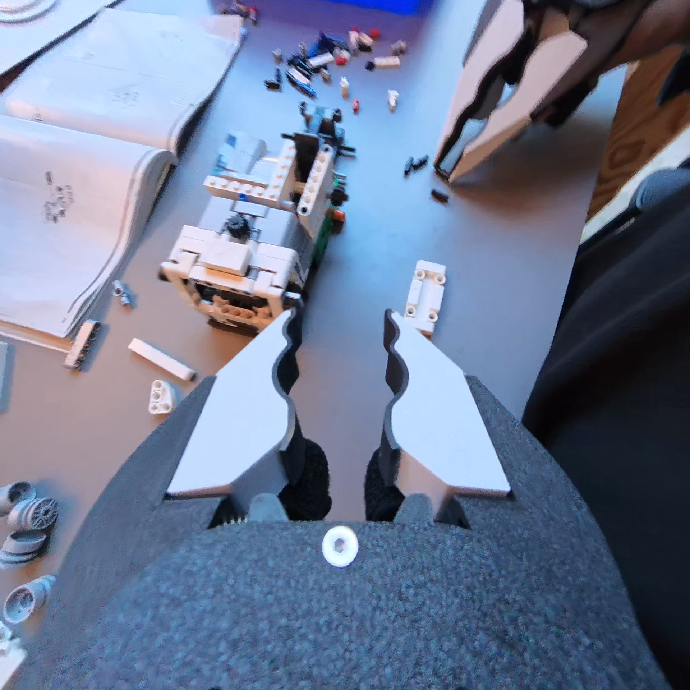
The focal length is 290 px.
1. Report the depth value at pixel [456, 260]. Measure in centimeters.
23.4 centimeters.
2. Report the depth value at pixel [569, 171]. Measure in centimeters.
25.5 centimeters.
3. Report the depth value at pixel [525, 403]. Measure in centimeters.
20.2 centimeters.
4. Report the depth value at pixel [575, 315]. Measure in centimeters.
19.2 centimeters.
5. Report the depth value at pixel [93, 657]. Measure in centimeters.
3.9 centimeters.
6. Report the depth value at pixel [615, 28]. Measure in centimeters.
17.0 centimeters.
